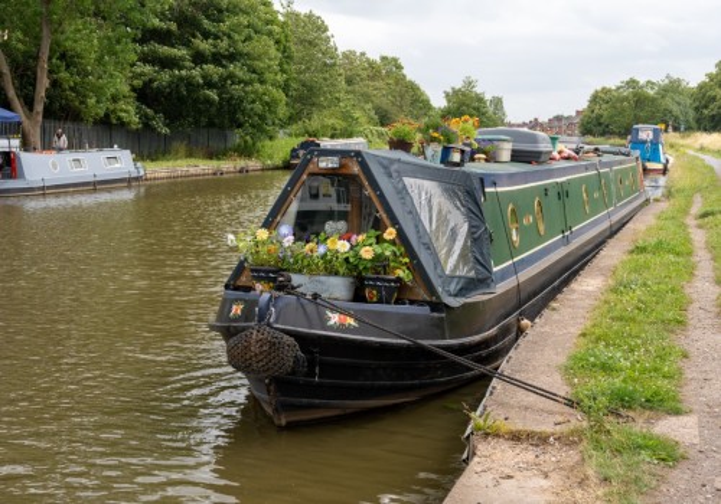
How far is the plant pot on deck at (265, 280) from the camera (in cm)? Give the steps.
Endpoints: (249, 271), (280, 271)
Real size ≈ 25.4 cm
Size in pixels = 280 − 249 = 31 px
Focal length ≈ 980 px
Depth = focal length × real size / size in pixels = 980 × 25.4 / 31 = 803.0 cm
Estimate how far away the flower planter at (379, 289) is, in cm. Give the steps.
Endpoints: (361, 286), (400, 286)
Real size ≈ 30.9 cm
Size in pixels = 400 − 361 = 39 px
Depth = focal length × real size / size in pixels = 980 × 30.9 / 39 = 776.5 cm
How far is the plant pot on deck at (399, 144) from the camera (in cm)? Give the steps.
Endpoints: (387, 142), (412, 147)
Real size ≈ 27.5 cm
Size in pixels = √((412 − 387)² + (147 − 142)²) = 25 px
Depth = focal length × real size / size in pixels = 980 × 27.5 / 25 = 1078.0 cm
